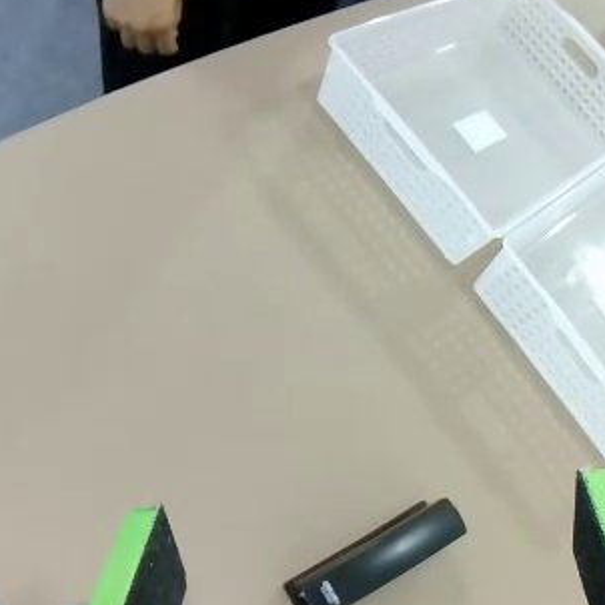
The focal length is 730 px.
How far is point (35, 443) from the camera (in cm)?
44.0
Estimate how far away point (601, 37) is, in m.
0.826
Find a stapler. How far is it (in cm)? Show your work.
Pixel: (375, 561)
Edge pixels: (363, 537), (390, 582)
Size in pixels = √((390 - 363)² + (582 - 537)²) = 52 px
True size ≈ 3.4 cm
Distance = focal length × true size / size in pixels = 730 × 3.4 / 52 = 47.7 cm
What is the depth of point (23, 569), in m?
0.405
